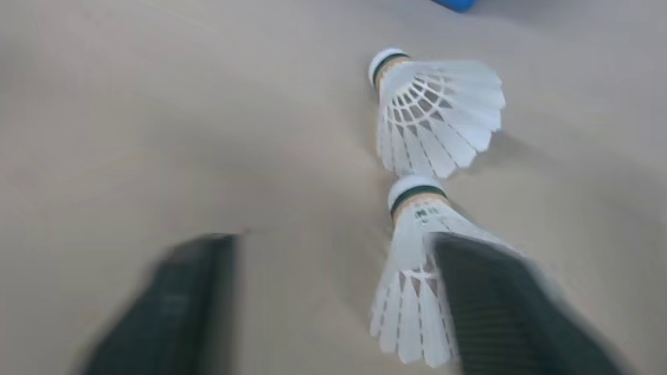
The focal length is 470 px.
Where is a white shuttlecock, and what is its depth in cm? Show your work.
Pixel: (438, 115)
Endpoints: (379, 110), (500, 117)
Size in the image = sqrt((500 - 379)^2 + (117 - 110)^2) = 121 px
Actual size ≈ 6.0 cm
Distance from the camera = focal length * actual size / size in the image = 470 * 6.0 / 121 = 23.3 cm
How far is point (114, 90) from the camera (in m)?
0.248
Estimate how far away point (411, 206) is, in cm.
20.4
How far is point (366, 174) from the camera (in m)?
0.235
